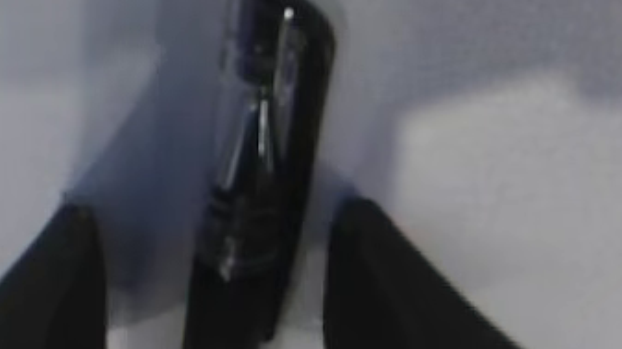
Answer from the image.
Question: Lateral shift needed to align the end effector with the black pen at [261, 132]? Answer in a sentence.
Answer: The lateral move that lines the hand up with the black pen is 0.6 centimeters to the right.

